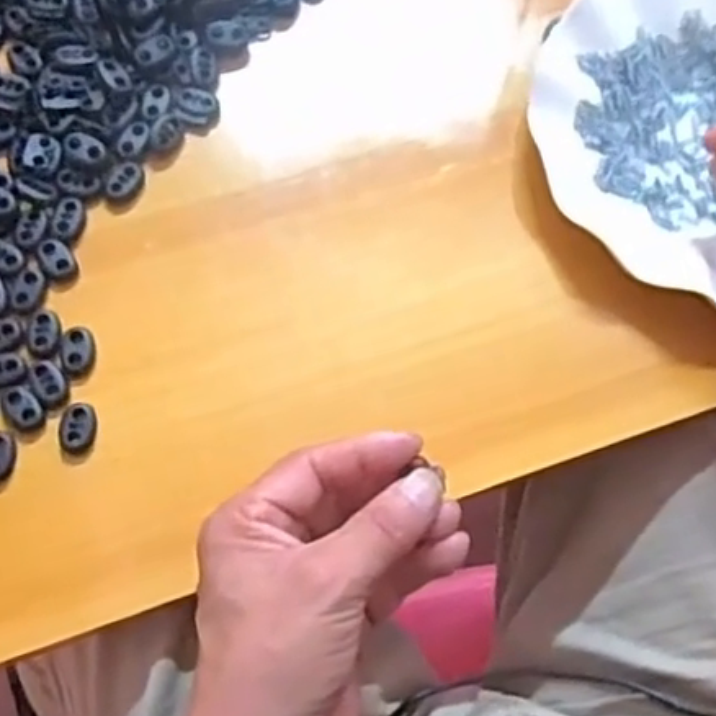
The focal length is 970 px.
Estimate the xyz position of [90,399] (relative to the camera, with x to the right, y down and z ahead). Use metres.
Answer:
(-0.115, 0.018, 0.415)

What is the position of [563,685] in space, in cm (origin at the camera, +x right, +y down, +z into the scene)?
(10.4, 16.7, 48.8)

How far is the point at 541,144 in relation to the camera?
44.9 cm

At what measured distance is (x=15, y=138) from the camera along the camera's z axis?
0.46 metres

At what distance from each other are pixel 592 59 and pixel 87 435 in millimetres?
297

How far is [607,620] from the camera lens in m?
0.46

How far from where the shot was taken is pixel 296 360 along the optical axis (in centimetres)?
42.8

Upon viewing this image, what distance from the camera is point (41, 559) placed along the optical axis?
0.40 m

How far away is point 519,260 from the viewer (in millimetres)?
442

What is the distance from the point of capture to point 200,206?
0.46 metres

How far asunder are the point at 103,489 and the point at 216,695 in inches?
4.78

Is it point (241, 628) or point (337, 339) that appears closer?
point (241, 628)

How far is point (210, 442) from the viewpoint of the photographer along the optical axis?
41.3cm

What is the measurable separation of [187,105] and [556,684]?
343 mm

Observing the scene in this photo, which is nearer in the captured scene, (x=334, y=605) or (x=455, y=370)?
(x=334, y=605)

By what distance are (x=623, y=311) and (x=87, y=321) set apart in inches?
9.39

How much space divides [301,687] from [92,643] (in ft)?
0.48

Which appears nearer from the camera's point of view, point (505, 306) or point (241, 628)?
point (241, 628)

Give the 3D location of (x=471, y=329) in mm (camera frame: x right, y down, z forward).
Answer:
(51, -13, 436)

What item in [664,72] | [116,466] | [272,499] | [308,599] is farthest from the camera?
[664,72]

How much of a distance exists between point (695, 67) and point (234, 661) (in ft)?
1.20

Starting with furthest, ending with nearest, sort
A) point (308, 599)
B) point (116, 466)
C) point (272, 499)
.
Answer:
point (116, 466) > point (272, 499) > point (308, 599)

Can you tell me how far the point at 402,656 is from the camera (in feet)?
1.62
